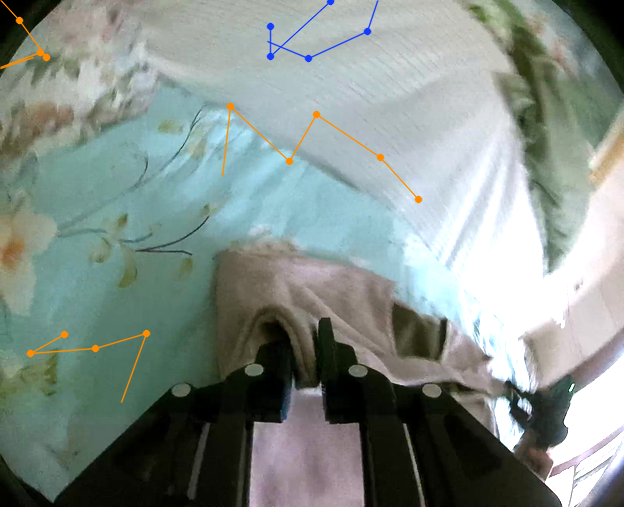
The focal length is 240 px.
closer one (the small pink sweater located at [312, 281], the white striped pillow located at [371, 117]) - The small pink sweater
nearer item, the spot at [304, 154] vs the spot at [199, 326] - The spot at [199, 326]
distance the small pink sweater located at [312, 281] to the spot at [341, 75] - 23.5 centimeters
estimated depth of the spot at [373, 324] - 21.4 centimeters
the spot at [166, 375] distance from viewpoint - 11.1 centimeters
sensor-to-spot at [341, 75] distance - 21.7 centimeters
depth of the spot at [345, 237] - 25.8 centimeters
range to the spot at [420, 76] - 19.8 centimeters
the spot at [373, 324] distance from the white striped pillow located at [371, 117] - 23.9 centimeters
